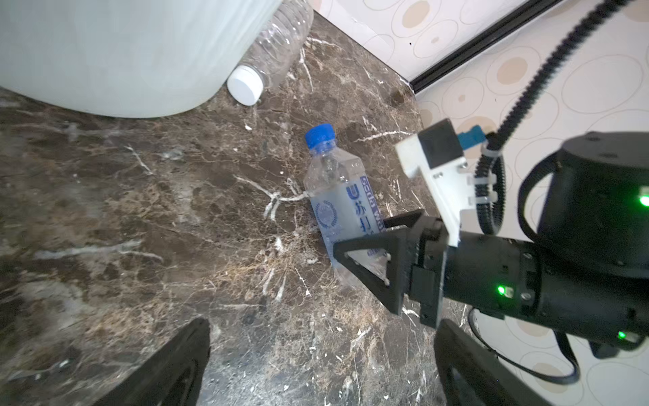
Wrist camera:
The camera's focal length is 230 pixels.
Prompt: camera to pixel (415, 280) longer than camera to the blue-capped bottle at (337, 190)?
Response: No.

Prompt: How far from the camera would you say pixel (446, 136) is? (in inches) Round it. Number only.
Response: 7

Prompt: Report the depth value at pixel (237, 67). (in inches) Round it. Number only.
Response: 9

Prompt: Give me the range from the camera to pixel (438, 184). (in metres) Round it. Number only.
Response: 0.18

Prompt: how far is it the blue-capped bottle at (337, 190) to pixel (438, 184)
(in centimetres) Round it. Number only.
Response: 9

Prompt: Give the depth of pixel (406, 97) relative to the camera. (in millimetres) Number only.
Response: 601

